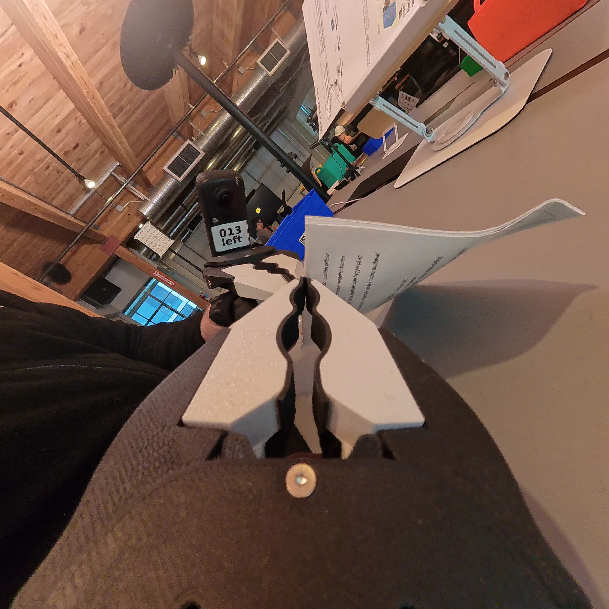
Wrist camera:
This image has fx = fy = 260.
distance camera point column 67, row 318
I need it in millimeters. about 356 mm
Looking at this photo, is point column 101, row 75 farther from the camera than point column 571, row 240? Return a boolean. true
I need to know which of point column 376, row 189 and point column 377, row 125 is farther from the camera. point column 377, row 125
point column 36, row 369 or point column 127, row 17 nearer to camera point column 36, row 369
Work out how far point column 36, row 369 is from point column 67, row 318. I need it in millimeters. about 141 mm
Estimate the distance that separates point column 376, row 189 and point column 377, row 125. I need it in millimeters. about 1866 mm
